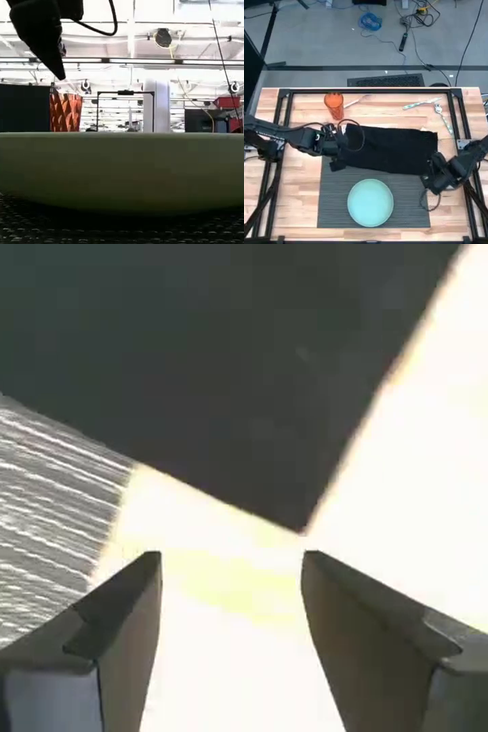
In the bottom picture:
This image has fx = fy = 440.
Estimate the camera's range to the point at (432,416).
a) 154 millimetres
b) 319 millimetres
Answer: a
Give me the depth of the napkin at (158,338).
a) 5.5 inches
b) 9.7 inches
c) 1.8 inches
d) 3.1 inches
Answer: a
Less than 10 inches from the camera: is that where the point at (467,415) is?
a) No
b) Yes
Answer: b
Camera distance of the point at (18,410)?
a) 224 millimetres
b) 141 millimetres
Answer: b
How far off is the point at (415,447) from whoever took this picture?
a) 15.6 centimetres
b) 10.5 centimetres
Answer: a
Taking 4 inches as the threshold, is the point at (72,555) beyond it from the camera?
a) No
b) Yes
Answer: b
